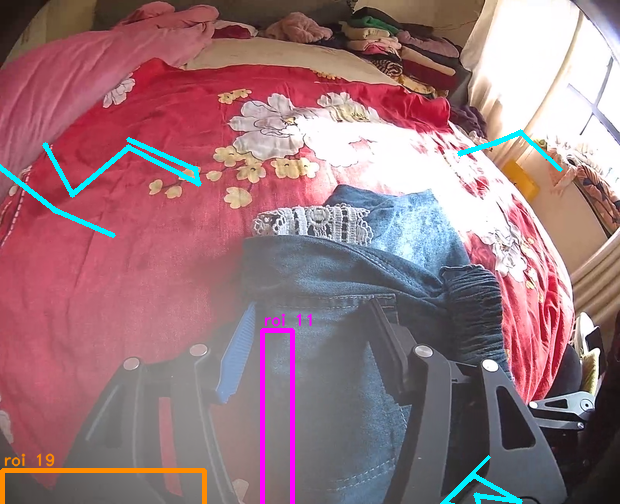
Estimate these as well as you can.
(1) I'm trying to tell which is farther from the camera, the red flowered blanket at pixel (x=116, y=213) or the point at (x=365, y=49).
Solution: point at (x=365, y=49)
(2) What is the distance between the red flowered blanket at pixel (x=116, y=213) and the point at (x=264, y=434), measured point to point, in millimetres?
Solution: 190
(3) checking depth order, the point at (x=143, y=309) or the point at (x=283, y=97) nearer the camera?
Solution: point at (x=143, y=309)
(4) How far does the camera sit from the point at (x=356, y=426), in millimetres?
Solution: 79
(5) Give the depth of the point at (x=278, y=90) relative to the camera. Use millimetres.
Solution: 297
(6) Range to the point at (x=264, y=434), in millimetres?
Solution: 83
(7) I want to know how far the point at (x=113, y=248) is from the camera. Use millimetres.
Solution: 132
